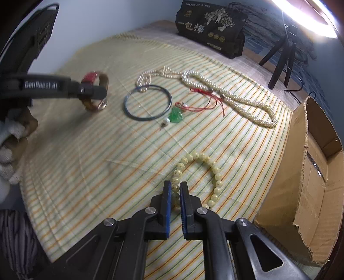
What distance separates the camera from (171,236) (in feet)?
0.35

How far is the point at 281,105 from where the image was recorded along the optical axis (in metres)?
0.20

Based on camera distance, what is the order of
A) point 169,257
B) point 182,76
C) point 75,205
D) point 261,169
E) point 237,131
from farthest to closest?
1. point 182,76
2. point 237,131
3. point 261,169
4. point 75,205
5. point 169,257

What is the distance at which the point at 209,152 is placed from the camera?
14.9cm

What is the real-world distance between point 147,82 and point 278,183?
0.24 meters

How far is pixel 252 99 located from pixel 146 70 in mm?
202

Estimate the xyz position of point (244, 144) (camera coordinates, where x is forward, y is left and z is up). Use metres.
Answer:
(0.156, -0.094, -0.005)

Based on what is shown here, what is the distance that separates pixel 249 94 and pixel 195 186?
195 mm

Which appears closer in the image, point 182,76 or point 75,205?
point 75,205

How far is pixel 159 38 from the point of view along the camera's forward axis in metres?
0.33

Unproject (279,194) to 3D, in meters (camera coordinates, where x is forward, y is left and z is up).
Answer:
(0.091, -0.108, -0.052)

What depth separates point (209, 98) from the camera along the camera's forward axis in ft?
0.64

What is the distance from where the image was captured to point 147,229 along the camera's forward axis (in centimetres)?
6.4

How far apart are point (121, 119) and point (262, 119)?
0.22 m

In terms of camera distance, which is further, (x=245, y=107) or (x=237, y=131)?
(x=245, y=107)

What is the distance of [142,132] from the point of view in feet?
0.53

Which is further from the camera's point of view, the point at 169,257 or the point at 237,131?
the point at 237,131

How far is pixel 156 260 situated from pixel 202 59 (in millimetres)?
354

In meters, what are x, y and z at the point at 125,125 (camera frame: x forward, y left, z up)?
(0.166, 0.060, 0.020)

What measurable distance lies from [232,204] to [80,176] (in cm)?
18.2

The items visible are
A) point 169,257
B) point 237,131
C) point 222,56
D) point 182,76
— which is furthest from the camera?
point 222,56

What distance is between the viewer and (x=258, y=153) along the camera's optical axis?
0.15 metres

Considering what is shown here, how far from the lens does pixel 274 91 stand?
9.36 inches
